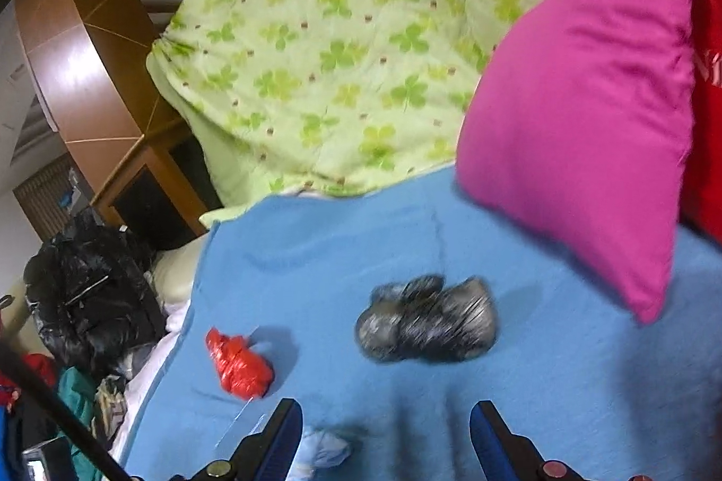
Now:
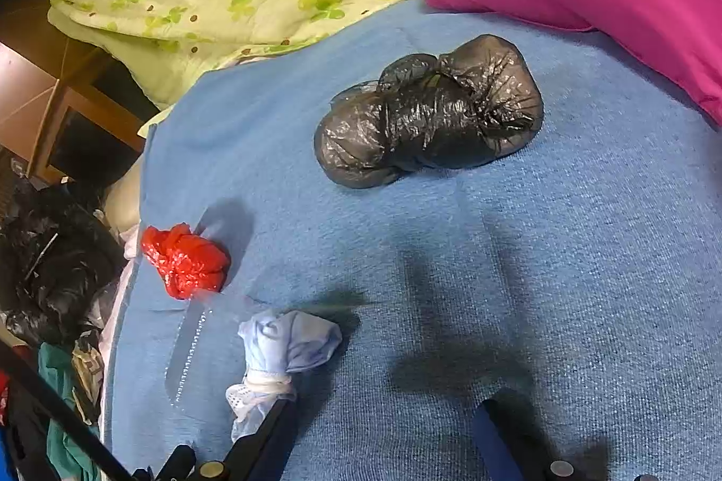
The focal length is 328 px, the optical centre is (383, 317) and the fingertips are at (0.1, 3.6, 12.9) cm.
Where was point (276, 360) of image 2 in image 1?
[309, 457]
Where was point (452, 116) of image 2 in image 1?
[439, 335]
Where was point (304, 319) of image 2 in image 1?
[330, 437]
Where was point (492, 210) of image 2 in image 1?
[452, 393]
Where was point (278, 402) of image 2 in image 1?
out of view
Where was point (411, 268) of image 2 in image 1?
[399, 419]
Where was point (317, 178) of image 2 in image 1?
[351, 341]
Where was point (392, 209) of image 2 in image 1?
[395, 380]
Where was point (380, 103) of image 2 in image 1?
[400, 315]
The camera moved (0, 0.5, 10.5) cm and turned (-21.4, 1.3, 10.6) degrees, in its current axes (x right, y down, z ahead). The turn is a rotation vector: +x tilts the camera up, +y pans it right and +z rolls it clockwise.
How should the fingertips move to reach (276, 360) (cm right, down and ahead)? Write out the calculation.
In image 1: (309, 457)
Lens distortion: small
Corrected for the turn = (309, 457) rotated by (21.4, -1.3, -10.6) degrees = (322, 338)
Shift in x = 322 − 276 = 46 px
Pixels from centre = 322 − 383 = -61 px
Depth = (focal length × move right − pixels from centre × move ahead) / shift = (328 × 0 − (-61) × 10.5) / 46 = (0 − (-640.5)) / 46 = 640.5 / 46 = 13.9 cm
Right of the camera ≈ -4.7 cm
Down from the camera ≈ 1.9 cm
From the fingertips = (right, down, depth) − fingertips = (-4.7, 1.9, 13.9) − (0.1, 3.6, 12.9) = (-4.8, -1.7, 1.0) cm
Would closing now pinch that exact spot? maybe
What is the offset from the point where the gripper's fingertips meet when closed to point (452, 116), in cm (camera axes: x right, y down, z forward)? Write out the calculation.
In image 1: (439, 335)
Lens distortion: too large to triangulate
Depth ≈ 11.5 cm
Right of the camera ≈ 2.9 cm
Down from the camera ≈ -8.3 cm
From the fingertips = (right, down, depth) − fingertips = (2.9, -8.3, 11.5) − (0.1, 3.6, 12.9) = (2.8, -11.9, -1.4) cm
Would closing now pinch that exact spot? no
